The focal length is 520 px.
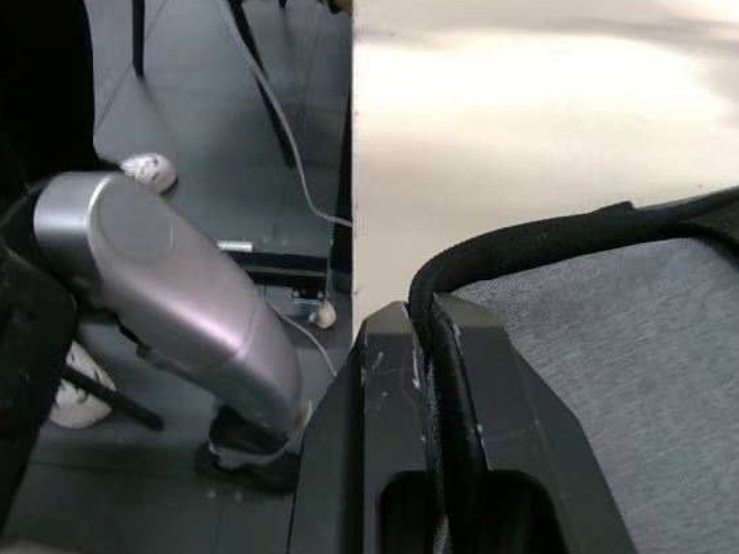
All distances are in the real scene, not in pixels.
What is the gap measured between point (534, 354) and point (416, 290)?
0.027 m

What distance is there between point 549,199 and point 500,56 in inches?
4.23

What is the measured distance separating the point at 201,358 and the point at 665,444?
14.71 inches

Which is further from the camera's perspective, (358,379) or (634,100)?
(634,100)

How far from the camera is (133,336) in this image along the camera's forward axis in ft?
1.254

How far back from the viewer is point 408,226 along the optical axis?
0.688 feet

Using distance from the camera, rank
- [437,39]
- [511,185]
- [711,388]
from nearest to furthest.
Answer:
[711,388] < [511,185] < [437,39]

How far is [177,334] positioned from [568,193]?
11.35 inches

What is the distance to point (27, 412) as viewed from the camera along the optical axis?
27.3 centimetres

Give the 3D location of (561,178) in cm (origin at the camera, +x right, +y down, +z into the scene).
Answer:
(8.8, -4.5, 24.0)

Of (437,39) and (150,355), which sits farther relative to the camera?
(150,355)

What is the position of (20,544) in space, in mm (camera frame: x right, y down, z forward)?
(-177, 136, 264)

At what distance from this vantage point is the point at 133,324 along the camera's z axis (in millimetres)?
368

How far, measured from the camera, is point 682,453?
9.3cm

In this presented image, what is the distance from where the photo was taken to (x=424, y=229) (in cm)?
21.0

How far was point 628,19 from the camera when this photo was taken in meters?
0.334

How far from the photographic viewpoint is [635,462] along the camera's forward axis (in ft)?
0.298

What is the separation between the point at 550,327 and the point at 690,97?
0.262 meters

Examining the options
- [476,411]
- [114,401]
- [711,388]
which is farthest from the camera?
[114,401]

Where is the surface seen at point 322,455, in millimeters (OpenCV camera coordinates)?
(-6, 21, 63)

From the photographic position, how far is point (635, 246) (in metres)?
0.121

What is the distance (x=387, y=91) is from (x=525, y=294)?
18.2 centimetres

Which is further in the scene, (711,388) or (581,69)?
(581,69)
